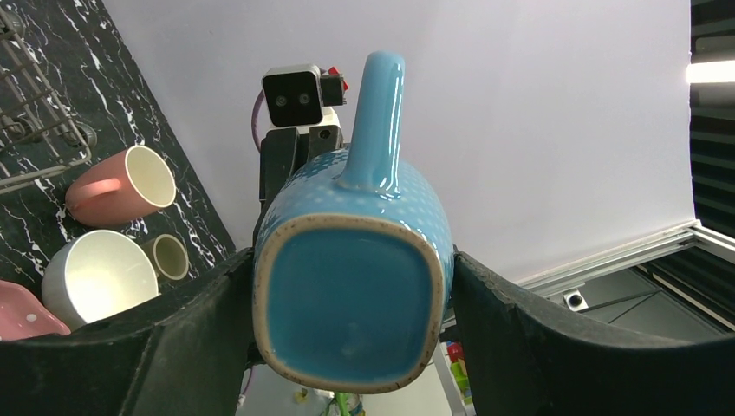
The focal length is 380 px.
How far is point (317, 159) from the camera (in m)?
0.147
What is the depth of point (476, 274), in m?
0.114
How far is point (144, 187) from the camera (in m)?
0.498
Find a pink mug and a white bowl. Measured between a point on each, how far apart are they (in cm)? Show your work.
Pink mug: at (123, 190), depth ≈ 42.5 cm
White bowl: at (100, 282), depth ≈ 40.2 cm
Gap across the image ≈ 10.2 cm
Depth gap = 42.5 - 40.2 = 2.3 cm
Total distance = √(gap across the image² + depth gap²) = √(10.2² + 2.3²) = 10.5 cm
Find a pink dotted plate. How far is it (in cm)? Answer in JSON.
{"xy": [29, 321], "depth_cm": 31.1}
